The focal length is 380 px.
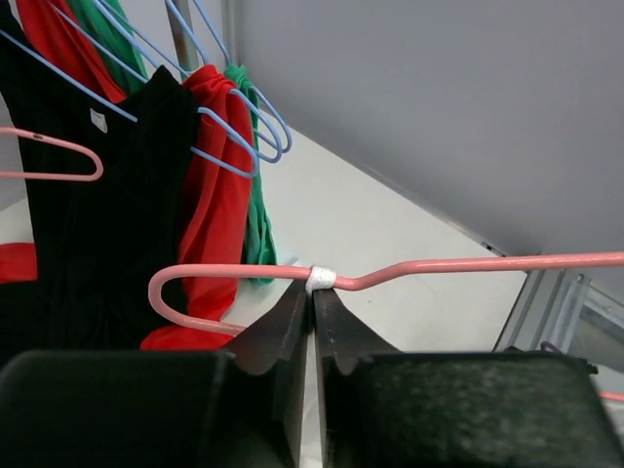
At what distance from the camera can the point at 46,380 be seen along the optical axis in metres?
0.032

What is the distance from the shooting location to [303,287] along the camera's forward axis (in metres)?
0.131

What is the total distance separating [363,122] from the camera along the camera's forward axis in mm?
736

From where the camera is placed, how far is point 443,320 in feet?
1.880

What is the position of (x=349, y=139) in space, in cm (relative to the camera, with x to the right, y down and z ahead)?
(7.1, -20.4, 78.1)

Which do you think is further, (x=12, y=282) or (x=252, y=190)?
(x=12, y=282)

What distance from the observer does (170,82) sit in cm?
26.0

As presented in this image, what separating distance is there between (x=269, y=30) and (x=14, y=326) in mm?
642

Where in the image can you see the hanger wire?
(468, 265)

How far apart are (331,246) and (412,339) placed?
19.0 cm

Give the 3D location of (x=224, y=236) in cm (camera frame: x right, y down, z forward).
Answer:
(-9.3, -0.4, 39.7)

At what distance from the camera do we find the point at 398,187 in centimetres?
74.5

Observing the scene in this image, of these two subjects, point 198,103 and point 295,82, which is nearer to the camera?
point 198,103

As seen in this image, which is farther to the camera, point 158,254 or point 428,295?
point 428,295

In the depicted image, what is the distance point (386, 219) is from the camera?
67.0cm

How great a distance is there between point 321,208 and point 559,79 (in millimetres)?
387

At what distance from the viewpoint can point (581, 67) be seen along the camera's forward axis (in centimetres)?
48.1

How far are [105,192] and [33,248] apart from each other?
24.7 cm
